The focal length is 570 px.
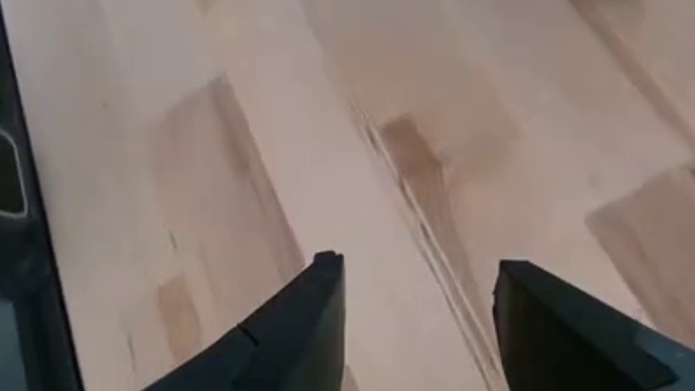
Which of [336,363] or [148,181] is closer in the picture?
[336,363]

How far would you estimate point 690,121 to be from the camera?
0.574ft

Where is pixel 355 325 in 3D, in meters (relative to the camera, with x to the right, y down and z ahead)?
(0.003, 0.042, 0.189)

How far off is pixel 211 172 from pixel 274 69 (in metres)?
0.048

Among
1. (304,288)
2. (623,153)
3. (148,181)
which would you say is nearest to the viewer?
(304,288)

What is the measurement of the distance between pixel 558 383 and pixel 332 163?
141 millimetres

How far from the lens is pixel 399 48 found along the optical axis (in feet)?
0.700

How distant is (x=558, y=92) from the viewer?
0.190 meters

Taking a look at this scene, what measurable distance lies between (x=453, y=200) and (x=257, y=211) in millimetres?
72

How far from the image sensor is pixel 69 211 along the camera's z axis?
0.236m

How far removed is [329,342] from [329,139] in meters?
0.133

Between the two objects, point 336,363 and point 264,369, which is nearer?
point 264,369

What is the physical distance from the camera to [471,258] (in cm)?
18.3

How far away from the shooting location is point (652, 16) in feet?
0.617

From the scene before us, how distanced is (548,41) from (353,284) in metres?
0.109

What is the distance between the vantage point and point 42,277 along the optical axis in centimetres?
22.9

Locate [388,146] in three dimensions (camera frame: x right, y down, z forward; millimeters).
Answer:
(15, -18, 203)

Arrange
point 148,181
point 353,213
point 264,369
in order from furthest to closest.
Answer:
point 148,181 → point 353,213 → point 264,369

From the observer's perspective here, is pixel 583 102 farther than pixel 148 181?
No

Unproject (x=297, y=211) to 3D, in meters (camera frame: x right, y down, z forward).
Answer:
(-0.018, 0.006, 0.206)

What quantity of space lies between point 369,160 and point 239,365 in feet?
0.468

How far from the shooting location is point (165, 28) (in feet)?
0.821

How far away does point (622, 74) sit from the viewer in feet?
0.609
